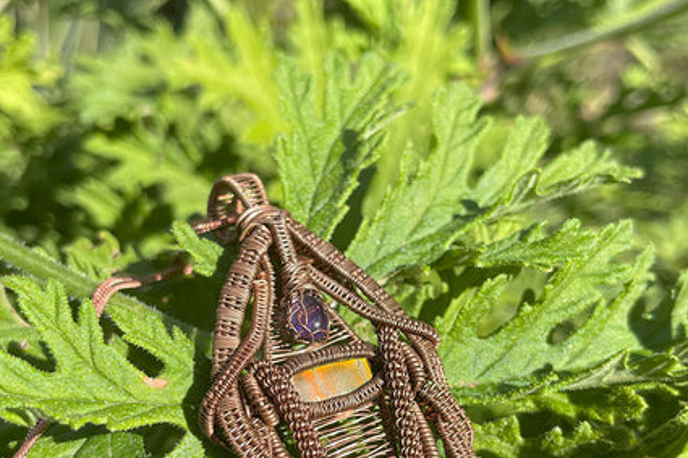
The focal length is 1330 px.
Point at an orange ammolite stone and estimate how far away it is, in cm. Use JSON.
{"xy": [331, 379], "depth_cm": 20.9}
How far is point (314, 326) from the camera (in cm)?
21.0
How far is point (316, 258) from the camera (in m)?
0.219
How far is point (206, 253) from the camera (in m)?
0.226
